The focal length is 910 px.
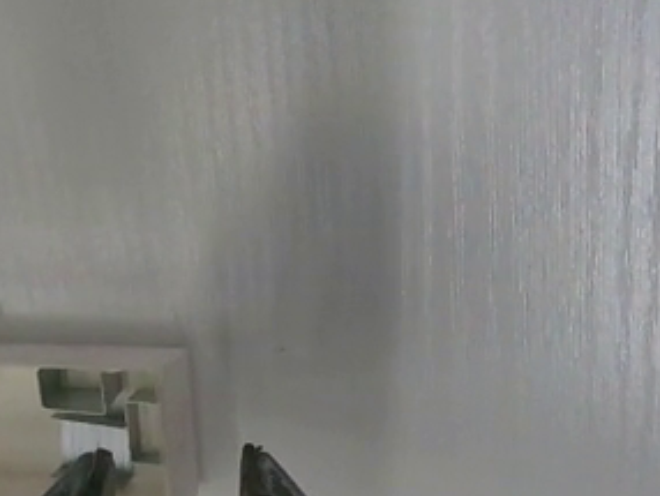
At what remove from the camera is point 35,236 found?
160 millimetres

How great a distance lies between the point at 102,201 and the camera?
15.7 centimetres

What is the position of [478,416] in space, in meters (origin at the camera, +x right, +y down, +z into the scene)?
(0.025, 0.029, 0.158)

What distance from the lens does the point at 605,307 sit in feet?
0.495

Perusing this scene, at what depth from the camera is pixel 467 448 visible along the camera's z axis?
0.159m

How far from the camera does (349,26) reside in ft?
0.479

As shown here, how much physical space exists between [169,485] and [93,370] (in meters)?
0.026

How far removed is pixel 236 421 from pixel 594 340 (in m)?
0.062

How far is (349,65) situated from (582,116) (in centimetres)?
3.6

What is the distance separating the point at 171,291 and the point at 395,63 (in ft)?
0.176

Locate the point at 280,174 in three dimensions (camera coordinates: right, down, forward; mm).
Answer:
(-9, -12, 152)

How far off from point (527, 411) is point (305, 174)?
0.055m

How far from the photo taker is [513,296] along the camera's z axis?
0.500 feet

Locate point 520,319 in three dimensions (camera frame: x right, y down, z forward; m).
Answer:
(0.031, 0.012, 0.153)

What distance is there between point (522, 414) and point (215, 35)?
8.1 cm

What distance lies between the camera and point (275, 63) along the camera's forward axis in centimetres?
14.8

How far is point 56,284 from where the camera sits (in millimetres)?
162

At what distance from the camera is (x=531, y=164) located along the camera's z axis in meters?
0.147
